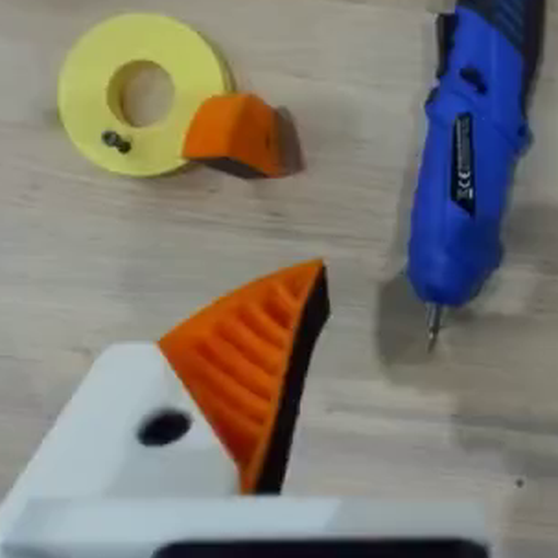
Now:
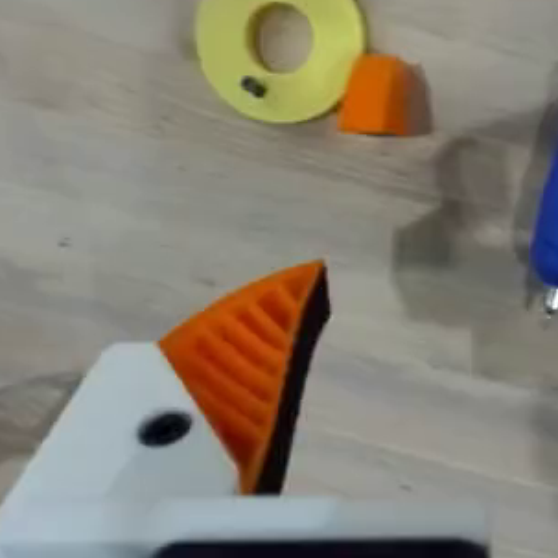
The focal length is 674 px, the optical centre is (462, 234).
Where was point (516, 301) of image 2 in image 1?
[402, 329]
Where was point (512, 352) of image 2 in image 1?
[410, 383]
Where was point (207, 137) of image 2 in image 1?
[77, 200]
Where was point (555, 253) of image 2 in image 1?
[430, 269]
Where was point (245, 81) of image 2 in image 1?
[107, 136]
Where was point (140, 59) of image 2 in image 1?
[6, 131]
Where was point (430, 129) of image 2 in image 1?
[299, 168]
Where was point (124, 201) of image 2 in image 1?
out of view
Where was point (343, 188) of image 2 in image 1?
[220, 235]
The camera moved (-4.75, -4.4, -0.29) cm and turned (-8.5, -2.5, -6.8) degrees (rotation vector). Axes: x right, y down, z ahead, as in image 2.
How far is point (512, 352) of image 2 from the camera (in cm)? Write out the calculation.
Match in image 1: (410, 383)
Lens distortion: small
Corrected for the turn = (410, 383) rotated by (8.5, 2.5, 6.8) degrees = (429, 275)
Disparity in x = 429 - 512 = -83 px
Pixels from centre = 429 - 462 = -33 px
Depth = (focal length * move right - pixels from centre * move ahead) / disparity = (674 * (-4.75) - (-33) * (-0.29)) / (-83) = (-3201.5 - 9.57) / (-83) = -3211.07 / (-83) = 38.7 cm
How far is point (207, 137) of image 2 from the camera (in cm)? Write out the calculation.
Match in image 1: (77, 200)
Lens distortion: small
Corrected for the turn = (77, 200) rotated by (8.5, 2.5, 6.8) degrees = (119, 56)
Disparity in x = 119 - 207 = -88 px
Pixels from centre = 119 - 462 = -343 px
Depth = (focal length * move right - pixels from centre * move ahead) / disparity = (674 * (-4.75) - (-343) * (-0.29)) / (-88) = (-3201.5 - 99.47) / (-88) = -3300.97 / (-88) = 37.5 cm
